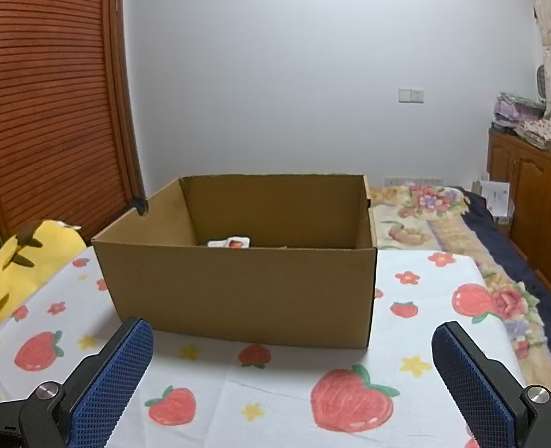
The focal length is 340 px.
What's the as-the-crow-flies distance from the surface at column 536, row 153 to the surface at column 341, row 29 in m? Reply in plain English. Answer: Estimated: 1.38 m.
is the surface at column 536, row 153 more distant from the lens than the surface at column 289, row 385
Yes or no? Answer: yes
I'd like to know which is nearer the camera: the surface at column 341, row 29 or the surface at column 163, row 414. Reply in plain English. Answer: That's the surface at column 163, row 414.
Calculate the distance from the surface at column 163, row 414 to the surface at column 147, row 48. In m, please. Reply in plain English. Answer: The distance is about 2.42 m.
